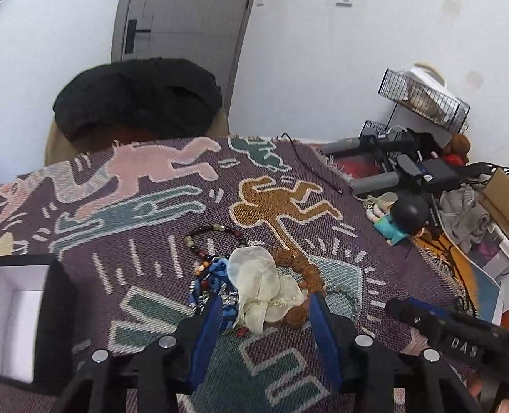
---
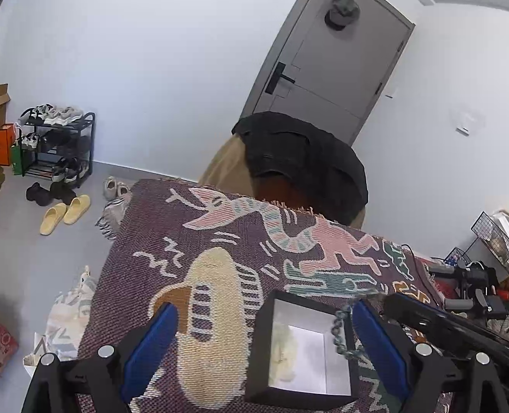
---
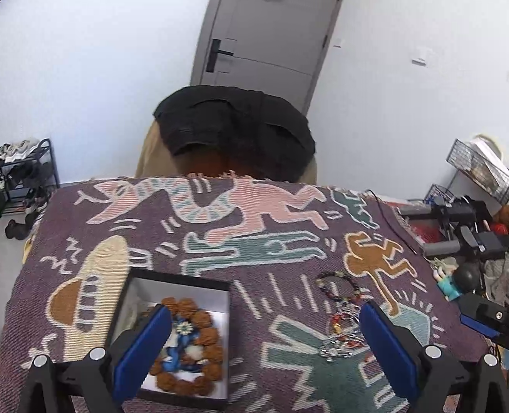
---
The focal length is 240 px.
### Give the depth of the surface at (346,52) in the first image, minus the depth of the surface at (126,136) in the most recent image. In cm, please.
-64.5 cm

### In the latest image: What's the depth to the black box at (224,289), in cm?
21.9 cm

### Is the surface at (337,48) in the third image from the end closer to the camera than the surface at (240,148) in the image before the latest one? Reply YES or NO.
NO

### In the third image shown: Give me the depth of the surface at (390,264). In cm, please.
39.1 cm

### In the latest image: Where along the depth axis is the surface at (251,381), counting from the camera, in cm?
18.9 cm

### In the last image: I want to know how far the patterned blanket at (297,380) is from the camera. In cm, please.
19.7 cm

